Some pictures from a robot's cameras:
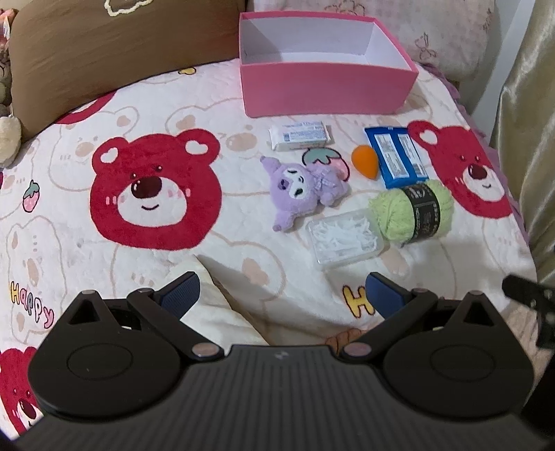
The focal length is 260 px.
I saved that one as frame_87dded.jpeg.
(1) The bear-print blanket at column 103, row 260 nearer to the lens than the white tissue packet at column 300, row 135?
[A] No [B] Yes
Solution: B
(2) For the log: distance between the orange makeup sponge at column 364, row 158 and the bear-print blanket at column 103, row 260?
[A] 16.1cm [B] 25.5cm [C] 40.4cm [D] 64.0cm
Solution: C
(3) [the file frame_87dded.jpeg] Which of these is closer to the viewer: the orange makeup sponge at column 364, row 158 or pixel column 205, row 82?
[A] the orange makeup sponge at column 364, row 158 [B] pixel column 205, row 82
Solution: A
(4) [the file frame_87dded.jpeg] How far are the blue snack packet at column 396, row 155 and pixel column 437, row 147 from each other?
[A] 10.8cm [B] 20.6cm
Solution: A
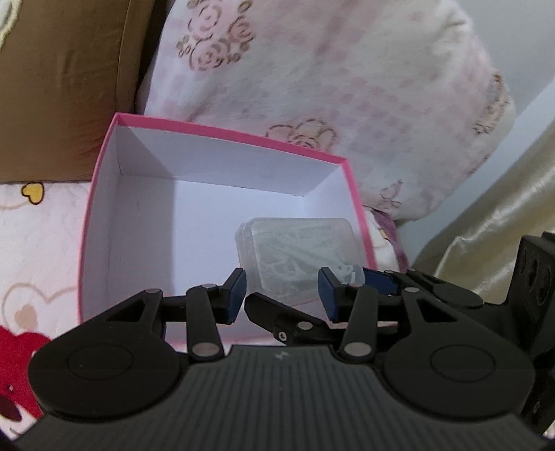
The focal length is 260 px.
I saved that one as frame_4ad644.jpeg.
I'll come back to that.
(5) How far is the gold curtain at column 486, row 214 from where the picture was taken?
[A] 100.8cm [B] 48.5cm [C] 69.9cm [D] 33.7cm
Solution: B
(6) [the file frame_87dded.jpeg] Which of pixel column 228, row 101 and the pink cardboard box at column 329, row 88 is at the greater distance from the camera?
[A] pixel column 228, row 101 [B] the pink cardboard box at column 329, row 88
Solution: A
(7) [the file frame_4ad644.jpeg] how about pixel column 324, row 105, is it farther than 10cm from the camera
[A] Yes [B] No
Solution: A
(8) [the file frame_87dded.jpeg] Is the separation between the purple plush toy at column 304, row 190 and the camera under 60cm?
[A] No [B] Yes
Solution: B
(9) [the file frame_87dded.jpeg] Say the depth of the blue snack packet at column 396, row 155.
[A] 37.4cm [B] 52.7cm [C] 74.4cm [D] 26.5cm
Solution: A
